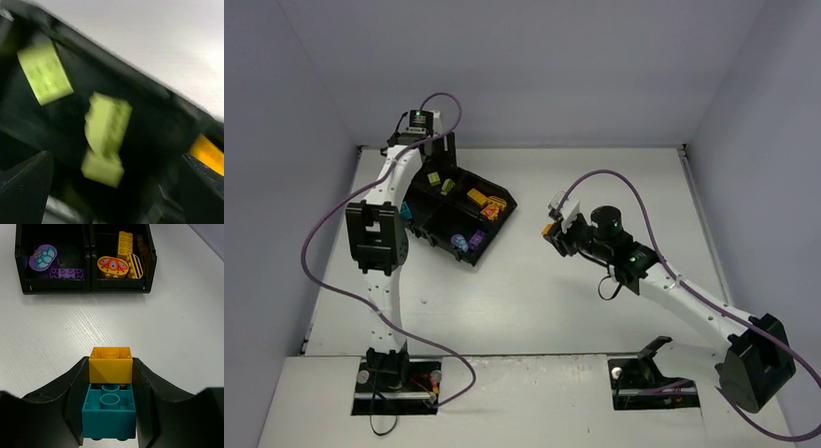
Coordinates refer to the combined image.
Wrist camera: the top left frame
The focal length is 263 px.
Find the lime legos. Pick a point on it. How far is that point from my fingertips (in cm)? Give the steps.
Where the fingertips would meet: pixel (113, 158), depth ≈ 14.9 cm
Lime legos: pixel (106, 120), depth ≈ 22.0 cm
Ahead = object depth - fingertip depth = 22.0 - 14.9 = 7.1 cm
Right of the fingertips ≈ -0.9 cm
Down from the fingertips ≈ -2.3 cm
Straight-line distance = sqrt(ahead^2 + right^2 + down^2) = sqrt(7.1^2 + (-0.9)^2 + (-2.3)^2) = 7.5 cm
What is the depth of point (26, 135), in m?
0.249
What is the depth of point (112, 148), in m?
0.236
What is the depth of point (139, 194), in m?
0.235
